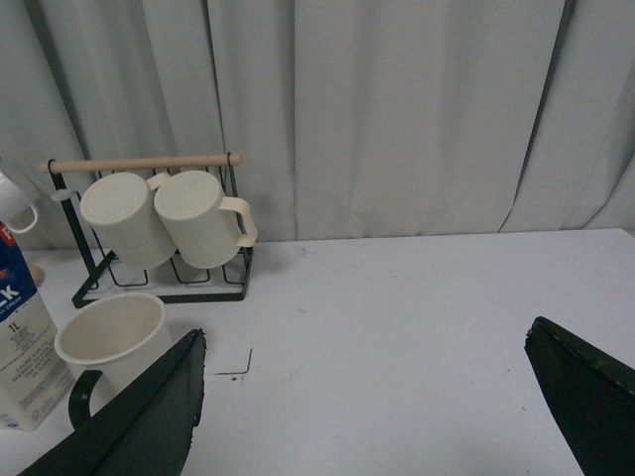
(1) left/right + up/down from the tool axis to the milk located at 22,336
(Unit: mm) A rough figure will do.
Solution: 270 mm to the left; 176 mm down
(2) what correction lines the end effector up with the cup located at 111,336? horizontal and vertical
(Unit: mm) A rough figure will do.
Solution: 219 mm to the left; 214 mm down
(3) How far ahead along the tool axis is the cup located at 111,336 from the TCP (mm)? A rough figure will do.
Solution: 222 mm
